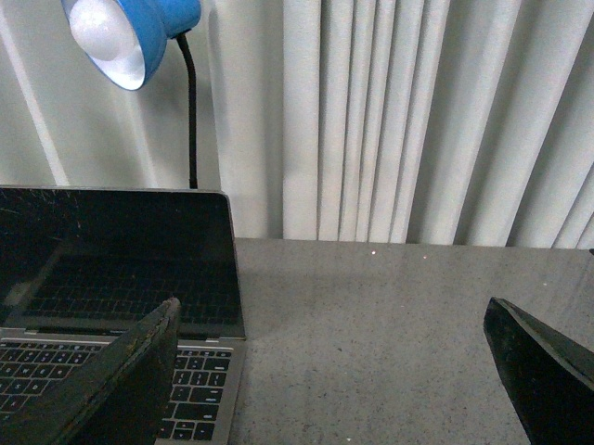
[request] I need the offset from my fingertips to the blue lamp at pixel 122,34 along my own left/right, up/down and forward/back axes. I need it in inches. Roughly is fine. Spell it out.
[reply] Seven inches to the left / two inches up / thirteen inches forward.
